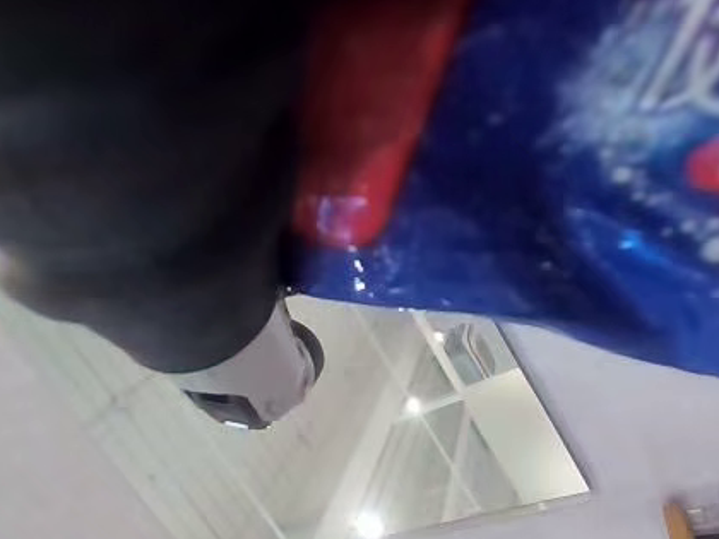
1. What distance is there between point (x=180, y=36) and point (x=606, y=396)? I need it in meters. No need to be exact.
0.53
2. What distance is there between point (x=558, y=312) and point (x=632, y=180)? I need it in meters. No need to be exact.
0.03
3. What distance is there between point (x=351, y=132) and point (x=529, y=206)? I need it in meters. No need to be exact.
0.03
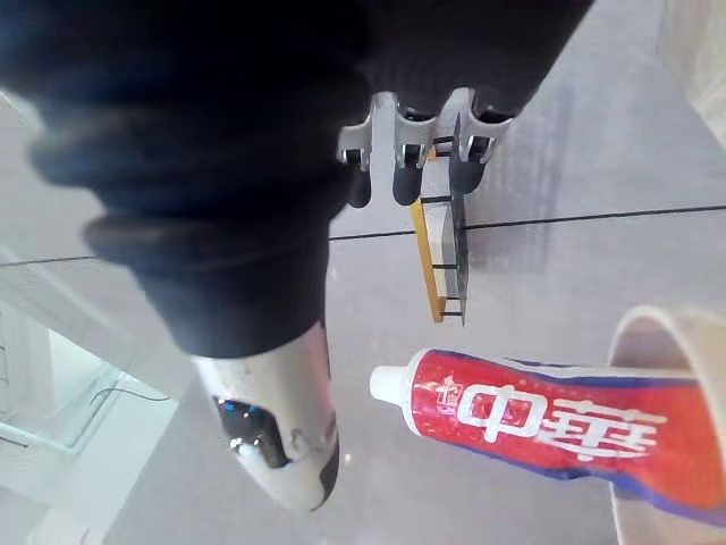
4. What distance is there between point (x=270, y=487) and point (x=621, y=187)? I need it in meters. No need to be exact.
0.52
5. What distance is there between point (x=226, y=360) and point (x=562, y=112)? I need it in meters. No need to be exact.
0.45
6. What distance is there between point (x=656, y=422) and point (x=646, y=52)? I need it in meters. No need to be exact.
0.38
